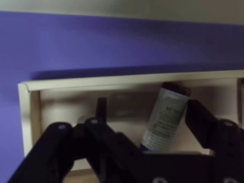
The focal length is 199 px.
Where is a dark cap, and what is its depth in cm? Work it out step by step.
Location: (176, 89)
Opposite edges: (163, 83), (190, 93)
Size in the image = √((190 − 163)² + (93 − 83)²) = 29 px
Actual size ≈ 2.4 cm
Depth = focal length × actual size ÷ size in the image = 199 × 2.4 ÷ 29 = 16.5 cm
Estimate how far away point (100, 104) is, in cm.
14.8
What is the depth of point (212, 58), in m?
0.183
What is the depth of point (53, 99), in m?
0.168
